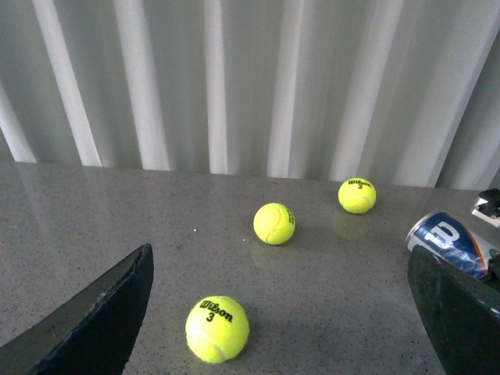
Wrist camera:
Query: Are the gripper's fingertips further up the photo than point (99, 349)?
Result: Yes.
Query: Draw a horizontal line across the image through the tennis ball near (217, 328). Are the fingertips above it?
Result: Yes.
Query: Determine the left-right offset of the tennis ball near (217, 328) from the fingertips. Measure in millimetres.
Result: 41 mm left, roughly.
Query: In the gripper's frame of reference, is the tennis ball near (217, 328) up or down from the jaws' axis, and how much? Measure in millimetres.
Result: Move 204 mm down.
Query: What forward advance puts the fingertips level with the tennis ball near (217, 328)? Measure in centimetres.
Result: I'd say 12.3 cm.
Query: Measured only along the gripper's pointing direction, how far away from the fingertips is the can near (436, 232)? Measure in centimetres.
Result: That'd be 21.8 cm.
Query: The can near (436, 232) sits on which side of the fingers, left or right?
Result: Hmm, right.
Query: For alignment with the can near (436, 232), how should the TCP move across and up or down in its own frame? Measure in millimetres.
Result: The gripper should go 215 mm right and 157 mm down.
